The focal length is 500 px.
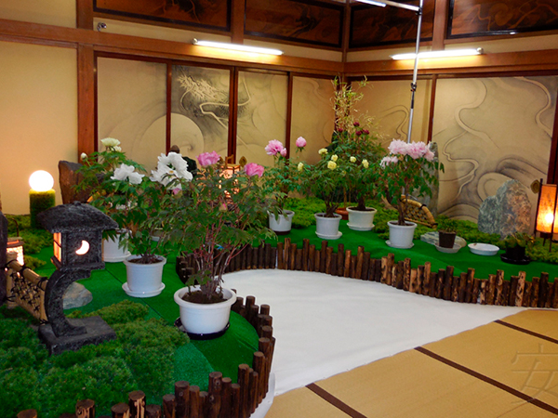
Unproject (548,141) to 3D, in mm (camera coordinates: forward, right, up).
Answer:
(6170, 3343, 837)

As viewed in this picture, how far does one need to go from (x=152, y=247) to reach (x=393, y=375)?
5.98 ft

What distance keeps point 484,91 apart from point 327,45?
2.78m

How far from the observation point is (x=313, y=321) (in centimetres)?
409

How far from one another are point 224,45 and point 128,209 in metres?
4.31

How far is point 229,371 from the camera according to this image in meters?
2.64

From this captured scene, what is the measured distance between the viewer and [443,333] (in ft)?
13.1

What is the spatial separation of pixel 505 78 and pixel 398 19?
197 cm

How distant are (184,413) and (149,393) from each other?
0.20 metres

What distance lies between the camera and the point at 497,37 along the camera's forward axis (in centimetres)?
655

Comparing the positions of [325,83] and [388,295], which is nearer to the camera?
[388,295]

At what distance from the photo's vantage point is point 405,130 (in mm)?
7676

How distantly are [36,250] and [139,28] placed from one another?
359 centimetres

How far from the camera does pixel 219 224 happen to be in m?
2.76

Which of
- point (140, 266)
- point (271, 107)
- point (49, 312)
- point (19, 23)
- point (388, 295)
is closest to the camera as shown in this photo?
point (49, 312)

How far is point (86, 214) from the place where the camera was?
236 centimetres

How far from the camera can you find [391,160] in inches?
207

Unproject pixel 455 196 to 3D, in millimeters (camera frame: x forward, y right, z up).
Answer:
(7261, 2575, 184)

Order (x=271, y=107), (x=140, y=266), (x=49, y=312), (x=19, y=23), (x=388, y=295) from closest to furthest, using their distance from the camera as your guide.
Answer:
1. (x=49, y=312)
2. (x=140, y=266)
3. (x=388, y=295)
4. (x=19, y=23)
5. (x=271, y=107)

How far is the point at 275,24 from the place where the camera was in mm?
7738

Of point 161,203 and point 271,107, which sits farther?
point 271,107

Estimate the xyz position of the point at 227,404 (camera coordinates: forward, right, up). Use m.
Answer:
(2.41, -0.25, -0.95)

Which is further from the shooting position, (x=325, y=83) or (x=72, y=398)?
(x=325, y=83)
